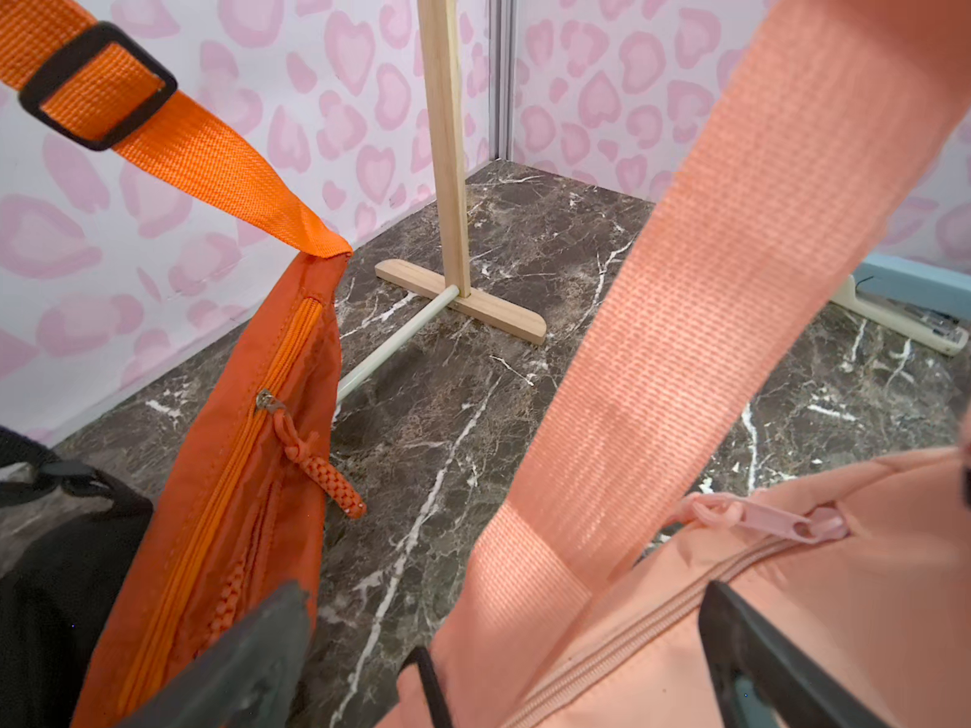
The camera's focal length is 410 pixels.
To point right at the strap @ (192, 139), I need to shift 14.2 centimeters to the left and 9.0 centimeters up.
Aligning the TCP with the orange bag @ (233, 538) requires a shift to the left.
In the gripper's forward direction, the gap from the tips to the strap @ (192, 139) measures 15.2 centimeters.
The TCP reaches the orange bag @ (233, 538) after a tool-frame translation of 14.3 centimeters to the left, 8.8 centimeters down and 9.6 centimeters forward.
